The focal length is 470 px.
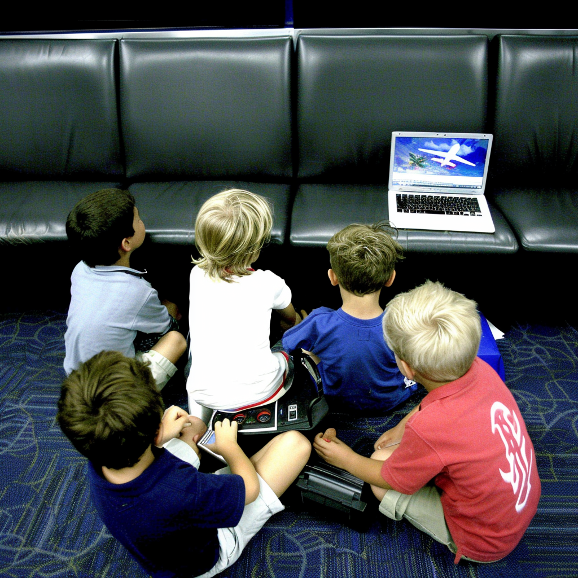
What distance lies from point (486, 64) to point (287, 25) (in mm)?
1064

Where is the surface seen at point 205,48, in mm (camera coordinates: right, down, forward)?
(-399, -1146, 2242)

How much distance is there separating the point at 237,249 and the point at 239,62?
47.1 inches

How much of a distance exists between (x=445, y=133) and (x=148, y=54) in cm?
145

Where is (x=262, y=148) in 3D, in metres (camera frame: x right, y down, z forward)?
(-0.13, -0.69, 2.32)

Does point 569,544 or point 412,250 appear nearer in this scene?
point 569,544

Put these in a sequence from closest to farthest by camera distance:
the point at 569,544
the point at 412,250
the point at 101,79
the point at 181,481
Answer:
the point at 181,481
the point at 569,544
the point at 412,250
the point at 101,79

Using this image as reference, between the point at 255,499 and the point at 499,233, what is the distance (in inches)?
54.5

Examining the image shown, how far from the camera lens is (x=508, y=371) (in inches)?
76.2

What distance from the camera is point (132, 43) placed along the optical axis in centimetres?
229

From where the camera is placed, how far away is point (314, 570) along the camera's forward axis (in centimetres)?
137

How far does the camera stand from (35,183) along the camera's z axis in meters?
2.40

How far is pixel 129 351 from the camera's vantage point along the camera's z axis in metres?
1.68

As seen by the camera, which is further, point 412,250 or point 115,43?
point 115,43

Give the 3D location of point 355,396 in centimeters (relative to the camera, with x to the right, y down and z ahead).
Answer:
(23, 38, 166)

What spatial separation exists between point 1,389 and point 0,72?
1571 millimetres

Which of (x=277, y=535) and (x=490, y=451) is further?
(x=277, y=535)

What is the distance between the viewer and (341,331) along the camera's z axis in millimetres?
1495

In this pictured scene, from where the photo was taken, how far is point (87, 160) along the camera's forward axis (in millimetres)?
2420

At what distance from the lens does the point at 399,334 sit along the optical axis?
1.12m

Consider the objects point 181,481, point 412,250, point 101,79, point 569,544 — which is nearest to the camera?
point 181,481

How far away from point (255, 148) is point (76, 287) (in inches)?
43.8

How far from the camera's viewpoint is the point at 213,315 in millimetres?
1442
